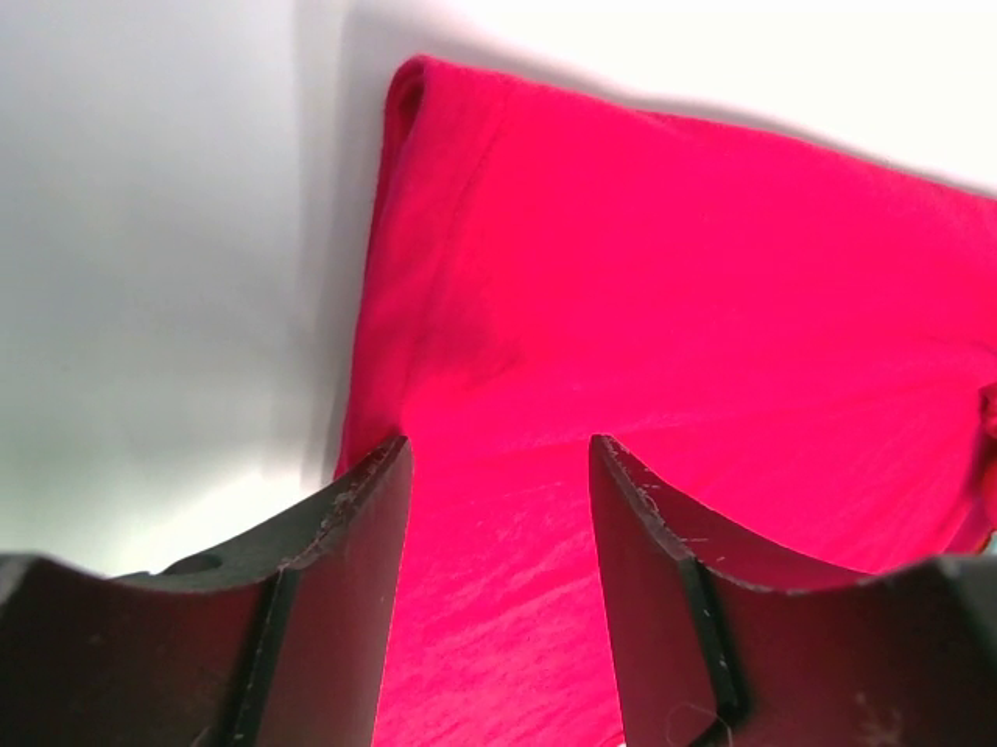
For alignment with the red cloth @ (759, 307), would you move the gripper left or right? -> Right
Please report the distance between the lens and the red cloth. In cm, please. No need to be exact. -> Approx. 20 cm
